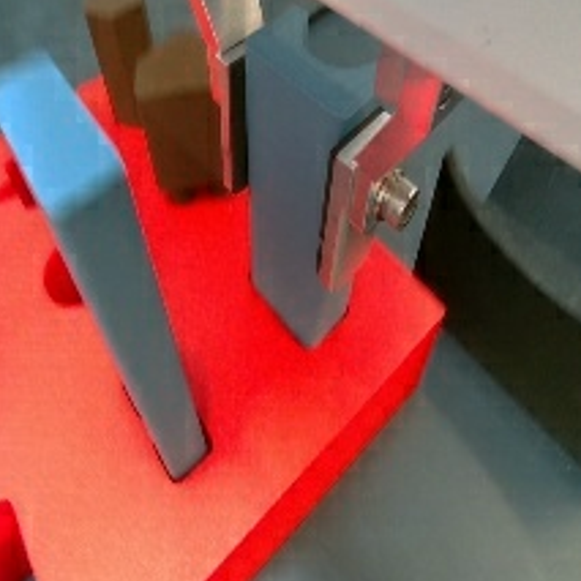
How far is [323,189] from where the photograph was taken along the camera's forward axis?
0.410ft

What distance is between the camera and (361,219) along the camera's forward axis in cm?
11.8

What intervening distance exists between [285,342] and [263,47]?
0.090 m

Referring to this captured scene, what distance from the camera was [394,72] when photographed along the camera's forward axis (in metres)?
0.098

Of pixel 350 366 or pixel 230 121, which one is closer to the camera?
pixel 230 121

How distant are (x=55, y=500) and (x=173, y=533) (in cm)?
4.5

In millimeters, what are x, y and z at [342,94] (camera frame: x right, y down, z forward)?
(13, -38, 113)

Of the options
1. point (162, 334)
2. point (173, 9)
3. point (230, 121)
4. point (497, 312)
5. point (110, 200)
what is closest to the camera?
point (110, 200)

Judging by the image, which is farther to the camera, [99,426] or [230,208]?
[230,208]

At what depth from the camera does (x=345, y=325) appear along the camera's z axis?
7.20 inches

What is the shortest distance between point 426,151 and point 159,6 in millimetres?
216

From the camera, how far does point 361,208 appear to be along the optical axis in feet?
0.382

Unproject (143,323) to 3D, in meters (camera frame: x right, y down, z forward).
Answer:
(-0.035, 0.006, 0.100)

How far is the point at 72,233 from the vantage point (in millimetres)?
75

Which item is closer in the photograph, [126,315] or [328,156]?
[126,315]

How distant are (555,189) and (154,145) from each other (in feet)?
0.744

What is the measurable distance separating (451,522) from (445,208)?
0.354 ft

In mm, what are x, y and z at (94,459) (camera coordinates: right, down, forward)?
(-74, 48, 155)

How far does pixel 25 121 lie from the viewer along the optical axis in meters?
0.082

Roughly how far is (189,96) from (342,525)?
156mm

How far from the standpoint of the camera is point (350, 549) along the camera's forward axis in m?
0.188

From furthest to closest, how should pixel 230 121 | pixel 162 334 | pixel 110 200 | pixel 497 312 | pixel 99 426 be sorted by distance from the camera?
pixel 497 312 > pixel 99 426 > pixel 230 121 > pixel 162 334 > pixel 110 200

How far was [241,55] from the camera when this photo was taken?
0.127m
